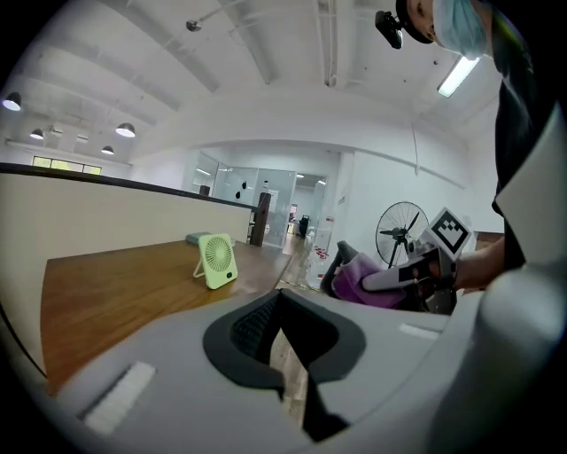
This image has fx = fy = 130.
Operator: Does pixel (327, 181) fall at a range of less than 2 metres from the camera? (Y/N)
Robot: N.
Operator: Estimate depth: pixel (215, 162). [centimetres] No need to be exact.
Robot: Close to 390 centimetres.
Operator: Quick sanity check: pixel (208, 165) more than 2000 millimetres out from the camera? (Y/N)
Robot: Y.
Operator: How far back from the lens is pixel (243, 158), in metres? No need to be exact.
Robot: It's about 4.01 metres away.
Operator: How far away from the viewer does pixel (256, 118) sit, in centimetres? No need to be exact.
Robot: Depth: 202 centimetres.
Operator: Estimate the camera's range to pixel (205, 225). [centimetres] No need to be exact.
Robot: It's 85 centimetres away.
